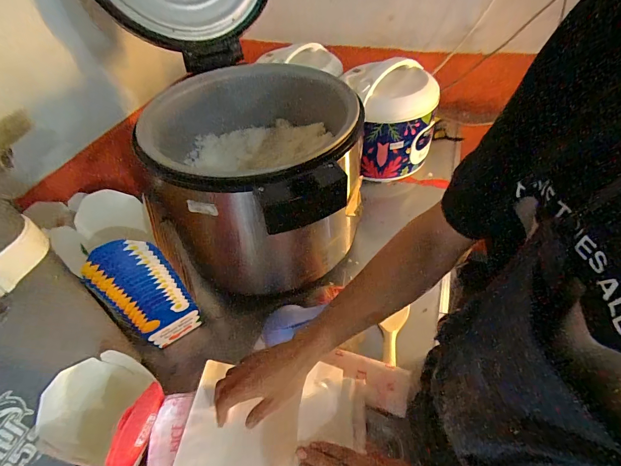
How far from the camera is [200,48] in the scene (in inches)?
26.68

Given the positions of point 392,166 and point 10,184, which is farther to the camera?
point 392,166

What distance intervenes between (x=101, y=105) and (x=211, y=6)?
0.34m

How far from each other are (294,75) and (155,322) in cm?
51.8

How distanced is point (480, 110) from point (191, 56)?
81.3 cm

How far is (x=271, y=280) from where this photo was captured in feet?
2.04

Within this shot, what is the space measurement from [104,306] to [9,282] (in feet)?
0.55

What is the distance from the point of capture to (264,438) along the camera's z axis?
49.5 centimetres

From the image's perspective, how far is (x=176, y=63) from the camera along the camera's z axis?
0.69 metres

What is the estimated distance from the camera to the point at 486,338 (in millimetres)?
298

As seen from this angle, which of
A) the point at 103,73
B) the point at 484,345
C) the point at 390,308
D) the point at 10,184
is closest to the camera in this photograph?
the point at 484,345

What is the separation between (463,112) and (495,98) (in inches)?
3.78

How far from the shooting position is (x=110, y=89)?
757 millimetres

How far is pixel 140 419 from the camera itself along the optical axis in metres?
0.46

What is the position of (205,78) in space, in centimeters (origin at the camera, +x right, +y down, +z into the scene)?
(-20.8, -30.4, 65.5)

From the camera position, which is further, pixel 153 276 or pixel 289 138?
pixel 289 138

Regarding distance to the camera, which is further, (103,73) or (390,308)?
(103,73)

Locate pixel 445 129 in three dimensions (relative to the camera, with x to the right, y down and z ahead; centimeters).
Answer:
(41.0, -31.5, 100.8)

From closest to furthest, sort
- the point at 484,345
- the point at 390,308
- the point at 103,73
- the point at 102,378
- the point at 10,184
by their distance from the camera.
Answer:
1. the point at 484,345
2. the point at 390,308
3. the point at 102,378
4. the point at 10,184
5. the point at 103,73

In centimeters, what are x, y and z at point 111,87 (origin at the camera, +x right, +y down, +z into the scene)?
(-45.1, -33.0, 75.2)

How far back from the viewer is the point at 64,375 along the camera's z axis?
419 mm

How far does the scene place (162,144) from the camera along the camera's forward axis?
637mm

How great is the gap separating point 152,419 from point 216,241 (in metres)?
0.28
